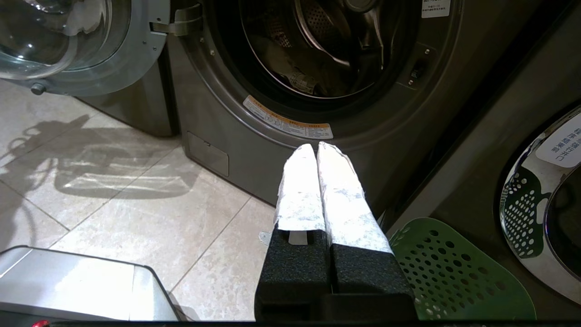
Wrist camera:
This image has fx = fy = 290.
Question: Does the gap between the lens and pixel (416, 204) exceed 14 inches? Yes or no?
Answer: yes

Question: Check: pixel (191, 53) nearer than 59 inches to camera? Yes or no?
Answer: yes

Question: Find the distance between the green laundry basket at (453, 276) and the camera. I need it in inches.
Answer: I'd estimate 26.0 inches.

